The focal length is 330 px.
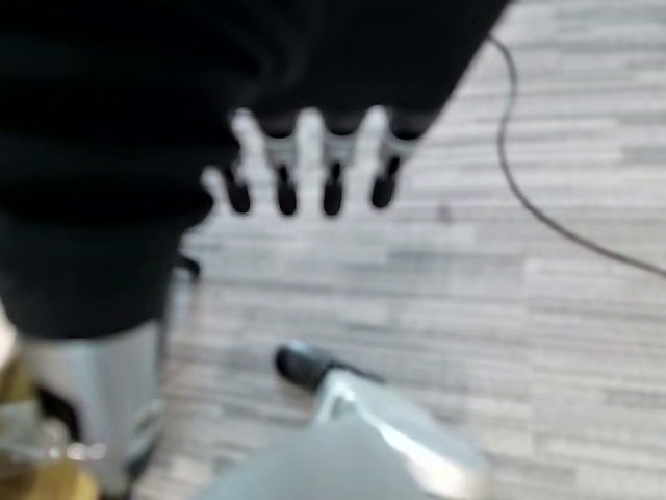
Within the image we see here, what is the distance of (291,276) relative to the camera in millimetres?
611

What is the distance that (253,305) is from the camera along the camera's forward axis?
24.10 inches

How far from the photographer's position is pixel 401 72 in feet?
0.26

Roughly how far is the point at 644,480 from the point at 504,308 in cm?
26.3

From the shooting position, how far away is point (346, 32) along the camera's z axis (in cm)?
6.7

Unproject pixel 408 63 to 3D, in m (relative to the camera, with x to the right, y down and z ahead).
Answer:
(0.021, -0.047, 0.077)

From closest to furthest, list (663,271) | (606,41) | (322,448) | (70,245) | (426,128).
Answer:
(70,245), (426,128), (322,448), (663,271), (606,41)

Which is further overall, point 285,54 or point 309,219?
point 309,219

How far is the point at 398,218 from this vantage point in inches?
23.27

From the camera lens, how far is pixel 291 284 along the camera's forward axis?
60.6 centimetres

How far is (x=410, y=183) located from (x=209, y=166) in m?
0.58

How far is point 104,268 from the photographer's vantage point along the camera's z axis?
0.08m

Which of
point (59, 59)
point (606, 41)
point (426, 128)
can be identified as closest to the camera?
point (59, 59)

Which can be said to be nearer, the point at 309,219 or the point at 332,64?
the point at 332,64

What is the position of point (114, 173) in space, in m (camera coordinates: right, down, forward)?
(-0.039, -0.018, 0.064)

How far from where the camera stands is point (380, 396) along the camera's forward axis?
290 mm

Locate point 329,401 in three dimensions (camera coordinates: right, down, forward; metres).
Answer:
(0.010, 0.115, 0.280)

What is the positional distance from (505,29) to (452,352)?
627mm

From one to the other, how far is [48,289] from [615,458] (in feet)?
2.02

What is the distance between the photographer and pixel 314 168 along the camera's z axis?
663 millimetres

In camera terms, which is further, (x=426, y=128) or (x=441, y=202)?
(x=441, y=202)

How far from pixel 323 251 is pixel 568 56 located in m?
0.56
